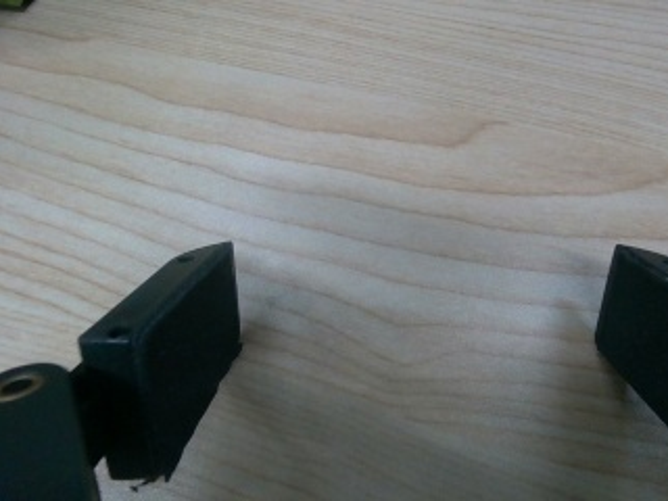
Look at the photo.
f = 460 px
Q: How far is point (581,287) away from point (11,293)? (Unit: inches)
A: 5 inches
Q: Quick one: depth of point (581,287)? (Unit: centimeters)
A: 10 centimeters
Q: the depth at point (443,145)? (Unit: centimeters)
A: 12 centimeters
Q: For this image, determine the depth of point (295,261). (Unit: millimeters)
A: 111 millimeters
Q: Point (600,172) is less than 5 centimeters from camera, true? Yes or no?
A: no
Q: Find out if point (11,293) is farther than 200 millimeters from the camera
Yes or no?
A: no
